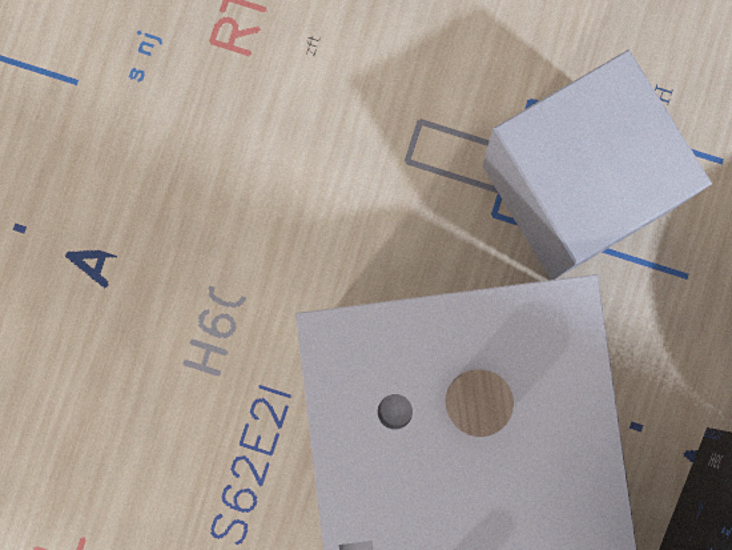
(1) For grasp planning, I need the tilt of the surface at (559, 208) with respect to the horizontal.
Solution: 0°
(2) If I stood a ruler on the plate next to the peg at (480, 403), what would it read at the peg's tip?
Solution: 1.9 centimeters
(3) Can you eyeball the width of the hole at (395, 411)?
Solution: 1.2 centimeters
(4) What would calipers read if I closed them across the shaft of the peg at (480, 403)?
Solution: 2.1 centimeters
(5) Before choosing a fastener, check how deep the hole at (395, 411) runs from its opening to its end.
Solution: 2.0 centimeters
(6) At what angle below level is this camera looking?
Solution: 82°
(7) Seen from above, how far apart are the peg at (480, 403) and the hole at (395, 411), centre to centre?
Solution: 2.7 centimeters
